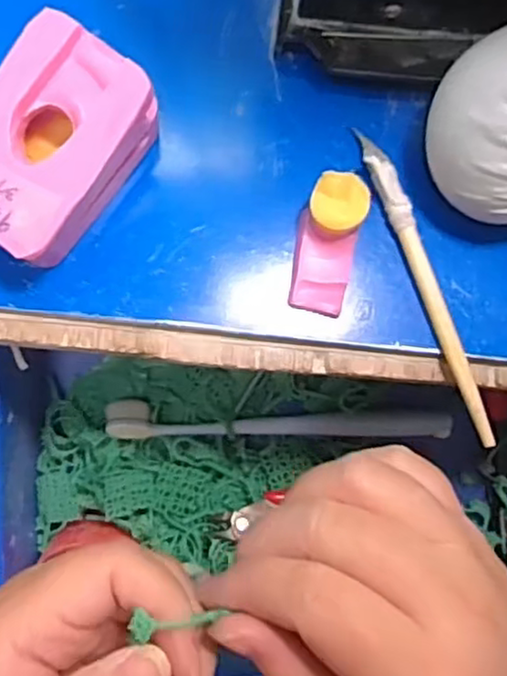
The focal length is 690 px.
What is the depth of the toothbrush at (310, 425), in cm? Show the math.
Opposite edges: (106, 418), (453, 418)
Actual size across the view: about 18.4 cm
Size in the image = 453 - 106 = 347 px
Depth = focal length * actual size / size in the image = 690 * 18.4 / 347 = 36.6 cm
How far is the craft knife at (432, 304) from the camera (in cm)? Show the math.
Opposite edges: (367, 138), (494, 445)
Actual size across the view: about 11.7 cm
Size in the image = sqrt((494 - 367)^2 + (445 - 138)^2) = 332 px
Depth = focal length * actual size / size in the image = 690 * 11.7 / 332 = 24.3 cm
